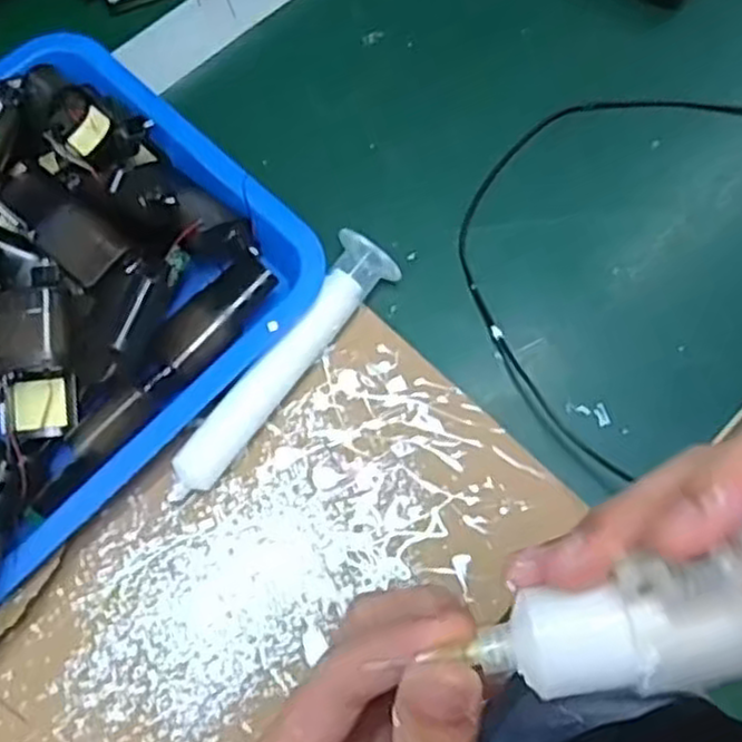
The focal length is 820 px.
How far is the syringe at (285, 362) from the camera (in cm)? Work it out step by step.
Edge pixels: (373, 243), (184, 496)
Actual size ≈ 16.9 cm
Size in pixels = sqrt((373 - 184)^2 + (496 - 243)^2) = 316 px
Depth = focal length * actual size / size in pixels = 820 * 16.9 / 316 = 43.9 cm
